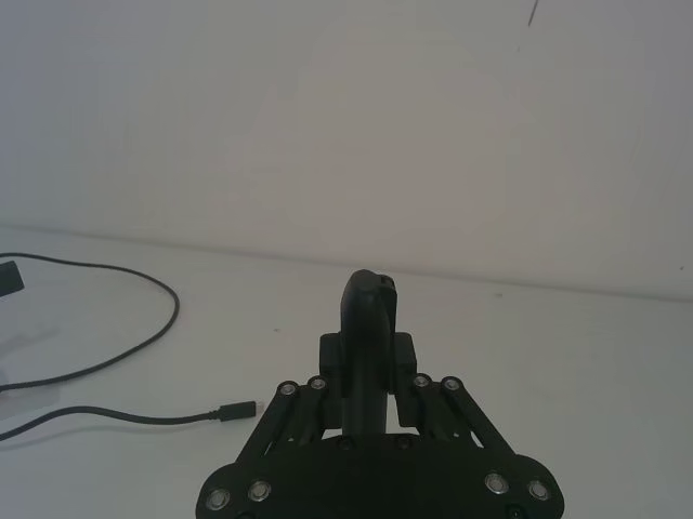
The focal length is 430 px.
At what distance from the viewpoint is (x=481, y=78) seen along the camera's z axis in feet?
1.42

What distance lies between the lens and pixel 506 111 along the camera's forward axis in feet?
1.47

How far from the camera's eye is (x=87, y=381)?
349 mm

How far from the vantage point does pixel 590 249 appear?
50.4 cm

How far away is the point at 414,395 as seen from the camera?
0.15 meters

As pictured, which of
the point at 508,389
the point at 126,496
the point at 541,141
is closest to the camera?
the point at 126,496

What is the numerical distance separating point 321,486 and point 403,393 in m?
0.06

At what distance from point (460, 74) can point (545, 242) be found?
0.731 ft

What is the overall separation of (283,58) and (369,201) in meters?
0.19

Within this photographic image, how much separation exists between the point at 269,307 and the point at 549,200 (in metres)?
0.34

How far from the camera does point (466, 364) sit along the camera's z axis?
0.37 meters

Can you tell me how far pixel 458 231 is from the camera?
526 millimetres

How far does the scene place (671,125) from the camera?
0.43 m

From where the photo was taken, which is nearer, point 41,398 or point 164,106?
point 41,398

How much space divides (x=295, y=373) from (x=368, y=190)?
0.25 m

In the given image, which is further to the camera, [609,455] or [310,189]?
[310,189]

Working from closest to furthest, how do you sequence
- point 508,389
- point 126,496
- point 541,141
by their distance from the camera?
point 126,496 < point 508,389 < point 541,141

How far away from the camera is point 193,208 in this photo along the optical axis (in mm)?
569

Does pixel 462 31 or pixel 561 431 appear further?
pixel 462 31

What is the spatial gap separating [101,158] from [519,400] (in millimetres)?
557

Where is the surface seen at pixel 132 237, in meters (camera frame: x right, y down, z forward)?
(-0.302, -0.031, 0.591)

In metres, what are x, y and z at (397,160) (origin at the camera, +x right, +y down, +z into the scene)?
(0.057, -0.115, 0.495)

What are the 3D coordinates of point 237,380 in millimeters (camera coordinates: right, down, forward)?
(-92, 100, 351)
